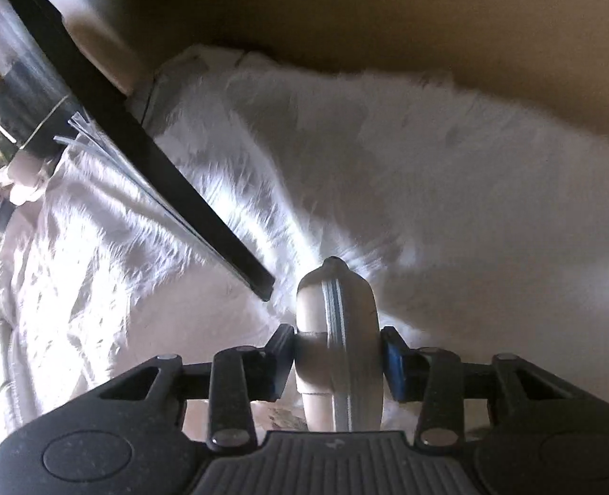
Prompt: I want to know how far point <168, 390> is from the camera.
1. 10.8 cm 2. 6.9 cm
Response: 2

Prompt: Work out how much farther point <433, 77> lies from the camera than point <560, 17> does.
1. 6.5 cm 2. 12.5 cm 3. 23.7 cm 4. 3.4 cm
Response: 1

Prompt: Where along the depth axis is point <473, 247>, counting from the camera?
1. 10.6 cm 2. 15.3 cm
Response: 2

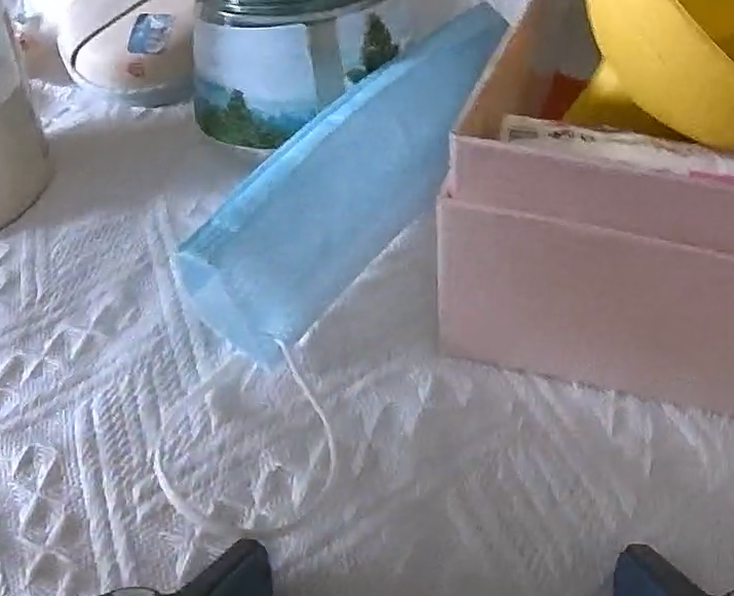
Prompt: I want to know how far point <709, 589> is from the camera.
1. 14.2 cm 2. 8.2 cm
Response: 1

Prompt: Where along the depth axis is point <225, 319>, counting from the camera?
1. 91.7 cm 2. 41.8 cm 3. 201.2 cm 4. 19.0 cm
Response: 4

